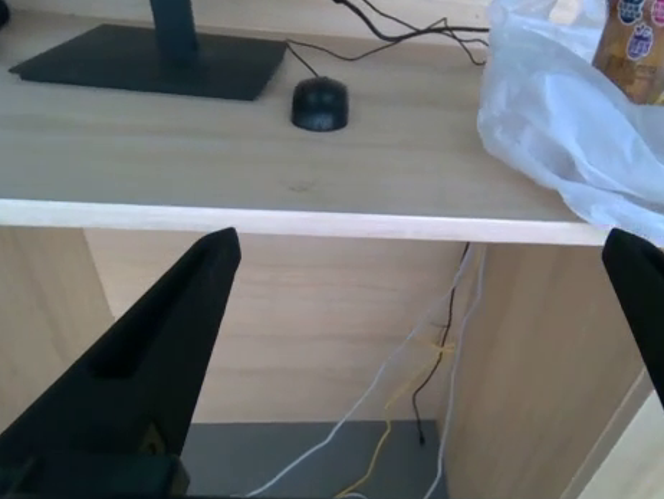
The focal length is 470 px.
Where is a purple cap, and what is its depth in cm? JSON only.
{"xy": [654, 43], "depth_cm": 30.7}
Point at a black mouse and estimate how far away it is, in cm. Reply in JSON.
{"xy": [321, 104], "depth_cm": 41.1}
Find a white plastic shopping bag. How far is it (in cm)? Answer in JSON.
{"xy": [651, 153], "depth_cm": 27.3}
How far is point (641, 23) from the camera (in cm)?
30.7
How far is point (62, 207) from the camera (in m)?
0.31
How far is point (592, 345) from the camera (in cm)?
54.9
